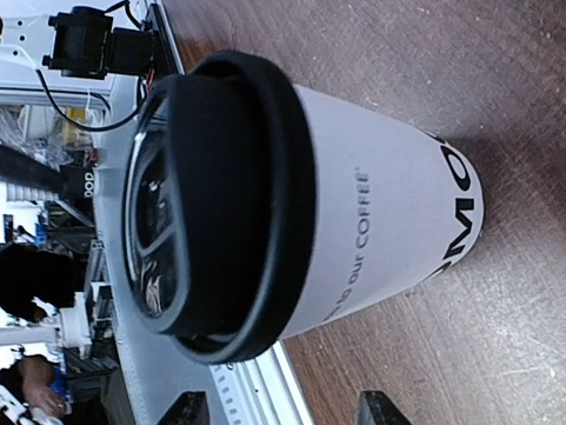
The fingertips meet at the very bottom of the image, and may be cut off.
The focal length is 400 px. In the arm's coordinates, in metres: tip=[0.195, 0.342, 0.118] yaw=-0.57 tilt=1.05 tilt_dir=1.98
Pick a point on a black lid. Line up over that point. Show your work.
Black lid: at (220, 205)
Going straight down, the gripper lands at: (481, 333)
Offset right in the image ~ 0.009 m (measured parallel to the ground, though from here the point appears left of the landing spot)
Offset up in the image ~ 0.052 m
Image right, in the arm's axes = (cos(yaw), sin(yaw)) = (cos(-0.57), sin(-0.57)) = (0.842, -0.540)
Image up, in the arm's axes = (-sin(yaw), cos(yaw)) = (0.540, 0.842)
Move = offset right * image right + offset up * image up = 0.009 * (0.842, -0.540) + 0.052 * (0.540, 0.842) = (0.036, 0.039) m
New position = tip + move = (0.195, 0.342) + (0.036, 0.039) = (0.231, 0.381) m
Distance to move = sqrt(0.036**2 + 0.039**2) = 0.053 m
Lined up to begin with (within 0.02 m)? 0.053 >= 0.02, so no
